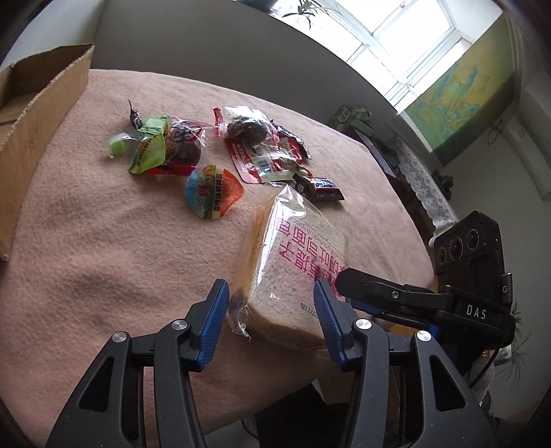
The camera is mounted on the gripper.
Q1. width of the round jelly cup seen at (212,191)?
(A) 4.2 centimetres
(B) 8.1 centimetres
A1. (A) 4.2 centimetres

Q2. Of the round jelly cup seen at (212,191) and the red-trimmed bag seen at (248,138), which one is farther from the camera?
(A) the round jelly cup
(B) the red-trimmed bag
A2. (B) the red-trimmed bag

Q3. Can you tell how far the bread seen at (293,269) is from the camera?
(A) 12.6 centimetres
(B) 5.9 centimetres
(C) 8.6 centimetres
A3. (A) 12.6 centimetres

